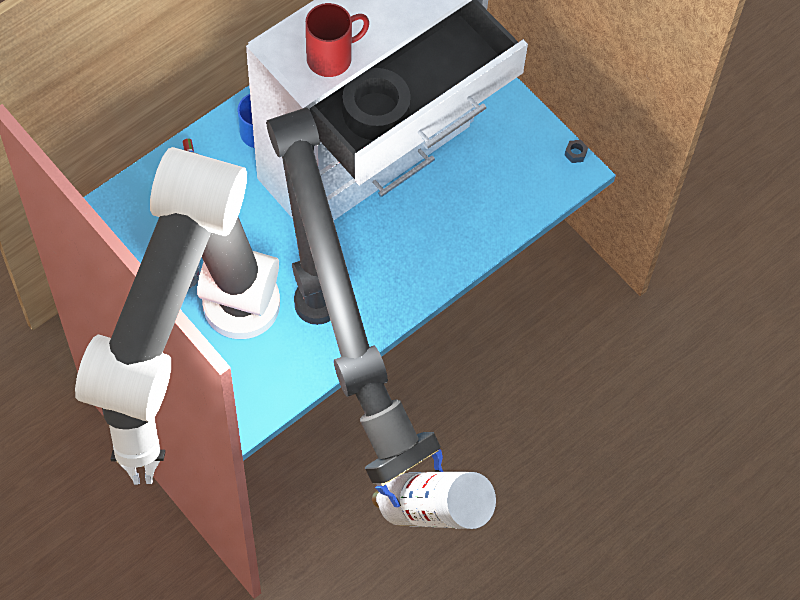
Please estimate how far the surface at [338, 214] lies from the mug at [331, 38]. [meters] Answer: 0.44
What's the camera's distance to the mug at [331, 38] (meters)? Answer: 3.08
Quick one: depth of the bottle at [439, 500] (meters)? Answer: 2.84
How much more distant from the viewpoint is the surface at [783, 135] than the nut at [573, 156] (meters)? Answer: 0.99
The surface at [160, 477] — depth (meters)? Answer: 3.98
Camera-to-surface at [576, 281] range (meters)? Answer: 4.30
